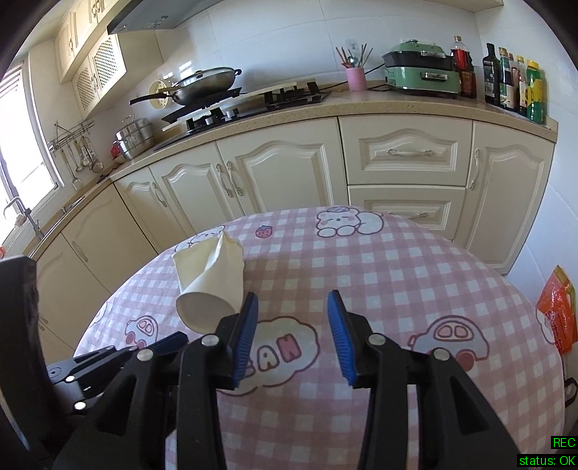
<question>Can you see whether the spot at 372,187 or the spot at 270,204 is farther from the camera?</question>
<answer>The spot at 270,204.</answer>
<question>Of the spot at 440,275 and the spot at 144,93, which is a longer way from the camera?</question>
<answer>The spot at 144,93.</answer>
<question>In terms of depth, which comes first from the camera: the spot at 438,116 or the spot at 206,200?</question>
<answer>The spot at 438,116.</answer>
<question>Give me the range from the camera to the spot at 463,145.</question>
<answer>~45.0 centimetres.</answer>
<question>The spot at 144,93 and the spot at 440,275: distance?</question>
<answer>~185.0 centimetres.</answer>
